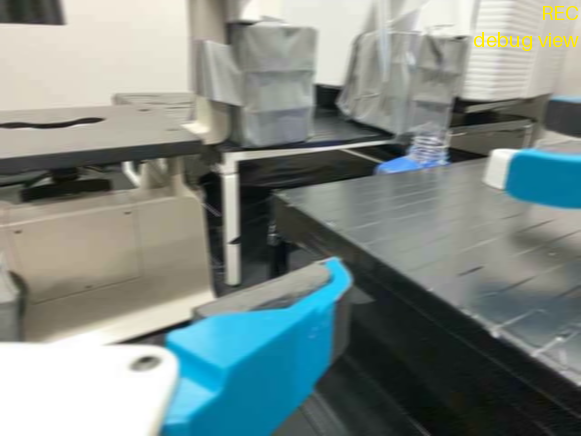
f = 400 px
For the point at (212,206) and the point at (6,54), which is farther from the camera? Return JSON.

{"answer": "point at (6,54)"}

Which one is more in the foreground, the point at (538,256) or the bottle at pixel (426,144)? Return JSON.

{"answer": "point at (538,256)"}

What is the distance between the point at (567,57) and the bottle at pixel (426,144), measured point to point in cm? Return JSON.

{"answer_cm": 49.0}

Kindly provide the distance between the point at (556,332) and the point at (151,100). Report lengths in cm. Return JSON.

{"answer_cm": 71.2}

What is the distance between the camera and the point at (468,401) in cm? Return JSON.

{"answer_cm": 16.9}

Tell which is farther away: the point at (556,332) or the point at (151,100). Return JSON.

{"answer": "point at (151,100)"}

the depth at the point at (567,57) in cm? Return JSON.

{"answer_cm": 68.1}

